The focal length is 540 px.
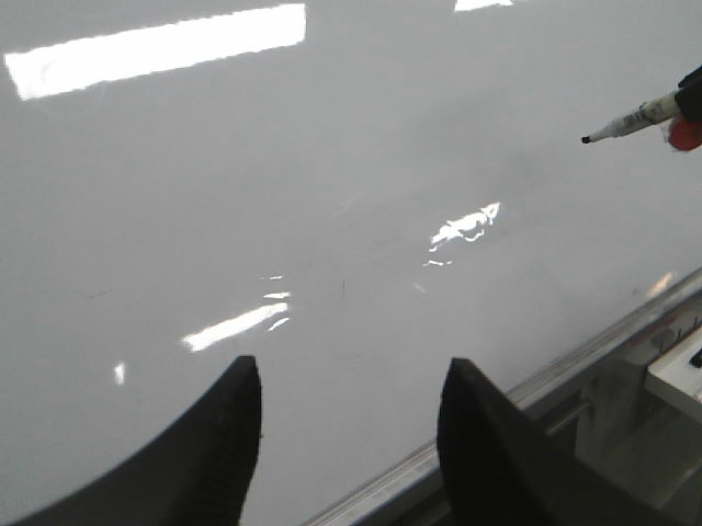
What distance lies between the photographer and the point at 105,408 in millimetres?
315

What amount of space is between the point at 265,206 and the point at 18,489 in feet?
0.715

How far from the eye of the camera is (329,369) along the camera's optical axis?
14.90 inches

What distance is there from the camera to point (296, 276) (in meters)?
0.384

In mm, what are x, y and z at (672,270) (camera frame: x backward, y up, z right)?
(-560, -30, 330)

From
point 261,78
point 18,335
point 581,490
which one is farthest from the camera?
point 261,78

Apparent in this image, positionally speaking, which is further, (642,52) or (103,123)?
(642,52)

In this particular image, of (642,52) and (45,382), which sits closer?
(45,382)

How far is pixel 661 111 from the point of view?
1.123 feet

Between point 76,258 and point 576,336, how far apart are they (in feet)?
1.326

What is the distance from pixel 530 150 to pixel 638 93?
0.625 ft

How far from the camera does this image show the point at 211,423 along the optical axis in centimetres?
8.3

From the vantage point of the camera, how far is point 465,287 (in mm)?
445

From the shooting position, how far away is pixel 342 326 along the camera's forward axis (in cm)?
39.0

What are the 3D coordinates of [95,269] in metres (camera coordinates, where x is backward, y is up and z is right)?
(-0.330, -0.017, -0.155)

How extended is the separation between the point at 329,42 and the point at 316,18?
0.021 meters

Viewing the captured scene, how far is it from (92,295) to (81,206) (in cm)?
5.5

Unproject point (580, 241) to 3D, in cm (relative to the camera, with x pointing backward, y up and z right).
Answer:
(-51.4, 0.0, 21.6)

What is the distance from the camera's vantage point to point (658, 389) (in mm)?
648

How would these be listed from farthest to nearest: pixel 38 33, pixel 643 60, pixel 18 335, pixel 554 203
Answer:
1. pixel 643 60
2. pixel 554 203
3. pixel 38 33
4. pixel 18 335

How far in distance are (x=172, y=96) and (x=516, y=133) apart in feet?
1.018

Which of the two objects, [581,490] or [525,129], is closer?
[581,490]

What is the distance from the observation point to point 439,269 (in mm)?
439
